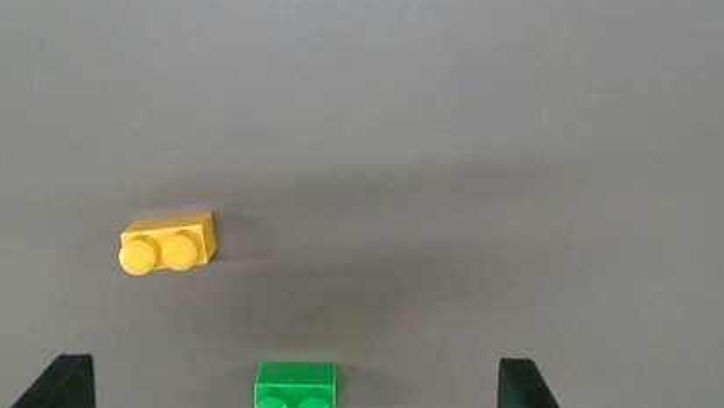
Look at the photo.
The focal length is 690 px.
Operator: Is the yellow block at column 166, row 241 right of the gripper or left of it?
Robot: Left
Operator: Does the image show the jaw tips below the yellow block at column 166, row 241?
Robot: Yes
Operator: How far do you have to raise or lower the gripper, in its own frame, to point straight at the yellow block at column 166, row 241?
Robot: Down 5.9 cm
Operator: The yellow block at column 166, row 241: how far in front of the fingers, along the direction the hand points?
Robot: 33.1 cm
